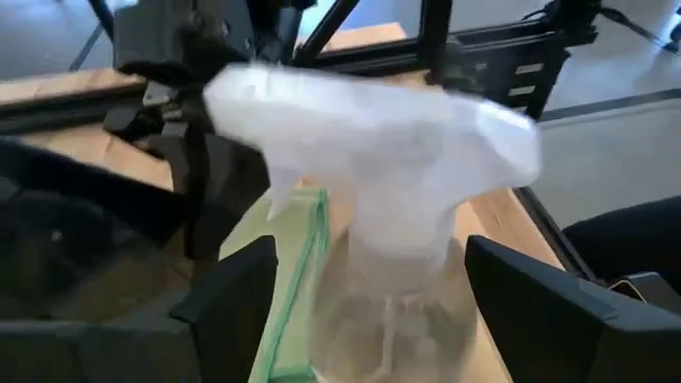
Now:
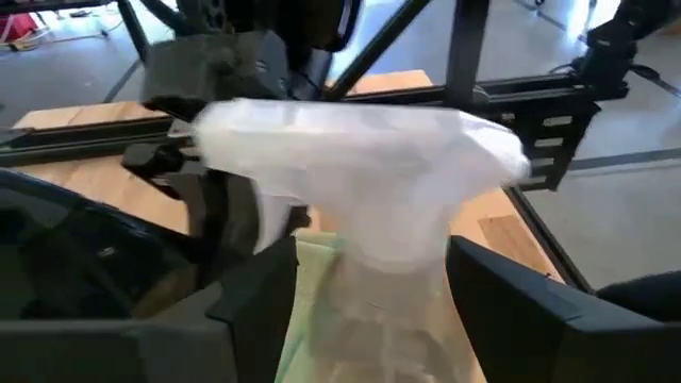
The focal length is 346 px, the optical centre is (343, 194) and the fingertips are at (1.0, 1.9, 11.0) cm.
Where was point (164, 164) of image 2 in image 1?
[144, 127]
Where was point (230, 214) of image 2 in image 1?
[211, 172]
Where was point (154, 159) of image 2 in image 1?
[135, 122]
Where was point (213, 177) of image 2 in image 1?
[192, 137]
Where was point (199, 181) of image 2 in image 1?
[181, 142]
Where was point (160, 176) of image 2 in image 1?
[143, 138]
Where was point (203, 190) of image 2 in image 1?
[185, 151]
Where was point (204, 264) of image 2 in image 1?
[190, 220]
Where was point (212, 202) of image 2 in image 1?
[194, 162]
